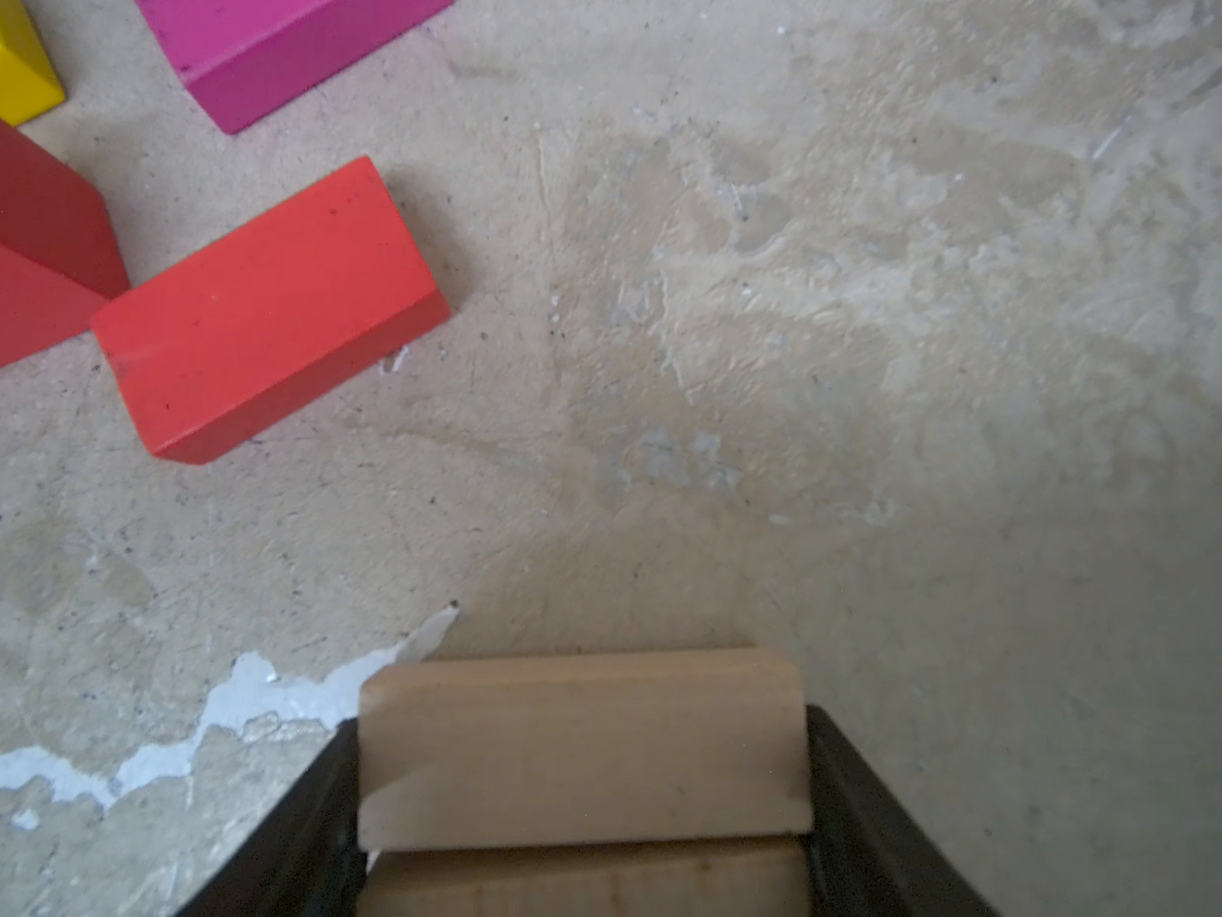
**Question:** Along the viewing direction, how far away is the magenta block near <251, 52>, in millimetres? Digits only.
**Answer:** 106

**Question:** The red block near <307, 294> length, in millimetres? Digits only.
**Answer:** 60

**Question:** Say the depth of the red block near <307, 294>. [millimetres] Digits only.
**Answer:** 98

